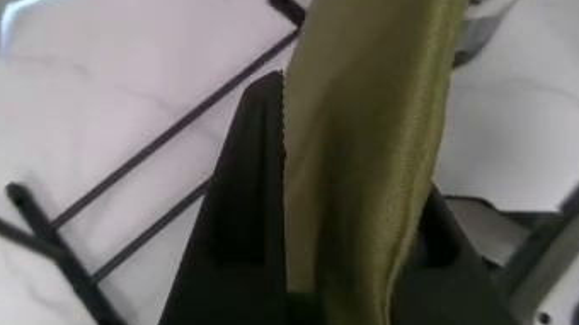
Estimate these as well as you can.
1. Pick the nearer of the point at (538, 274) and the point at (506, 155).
the point at (538, 274)
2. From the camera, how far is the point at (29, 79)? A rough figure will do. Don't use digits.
one hundred twenty-one centimetres
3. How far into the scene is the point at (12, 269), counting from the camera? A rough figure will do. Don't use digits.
one hundred six centimetres
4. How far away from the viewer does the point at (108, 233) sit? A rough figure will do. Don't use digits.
one hundred nine centimetres
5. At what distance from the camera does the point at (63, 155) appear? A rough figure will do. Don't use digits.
one hundred fifteen centimetres
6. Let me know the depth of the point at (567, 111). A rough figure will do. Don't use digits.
one hundred seventeen centimetres
